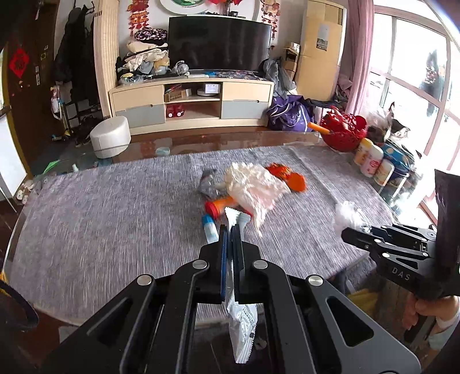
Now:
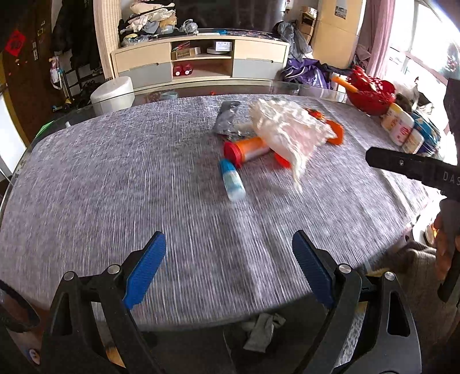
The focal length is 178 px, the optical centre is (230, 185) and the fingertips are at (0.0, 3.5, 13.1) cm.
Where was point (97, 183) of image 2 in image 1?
[111, 228]
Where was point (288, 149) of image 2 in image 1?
[251, 205]
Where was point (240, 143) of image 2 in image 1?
[216, 202]
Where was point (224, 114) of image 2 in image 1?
[205, 178]
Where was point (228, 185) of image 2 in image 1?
[207, 234]
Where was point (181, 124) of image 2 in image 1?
[174, 182]
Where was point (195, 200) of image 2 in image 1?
[185, 243]
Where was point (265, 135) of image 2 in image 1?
[235, 195]
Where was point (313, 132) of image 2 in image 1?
[272, 190]
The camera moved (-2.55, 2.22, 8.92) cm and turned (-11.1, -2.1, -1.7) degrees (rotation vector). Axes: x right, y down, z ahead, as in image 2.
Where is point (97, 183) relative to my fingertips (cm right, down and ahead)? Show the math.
Match in image 1: (111, 228)
Lens distortion: large, but it mostly cancels out here
Corrected for the turn = (111, 228) rotated by (11.1, 2.1, 1.7) degrees = (122, 189)
Disparity in x = 122 - 97 = 25 px
Pixels from centre = 122 - 230 = -108 px
Depth = (focal length * move right - pixels from centre * move ahead) / disparity = (178 * (-2.55) - (-108) * 8.92) / 25 = (-453.9 - (-963.36)) / 25 = 509.46 / 25 = 20.4 cm
Right of the camera: about -19.4 cm
Down from the camera: about -0.2 cm
Offset = (right, down, depth) - fingertips = (-19.4, -0.2, 20.4) - (0.0, 3.5, 13.1) = (-19.4, -3.7, 7.3) cm
Between the fingers? no
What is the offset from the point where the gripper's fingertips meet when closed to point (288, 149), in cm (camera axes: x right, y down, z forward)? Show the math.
Match in image 1: (251, 205)
Lens distortion: too large to triangulate
Depth by eye: about 20.6 cm
Right of the camera: about 7.1 cm
Down from the camera: about -4.4 cm
Offset = (right, down, depth) - fingertips = (7.1, -4.4, 20.6) - (0.0, 3.5, 13.1) = (7.1, -7.9, 7.5) cm
Between the fingers? no
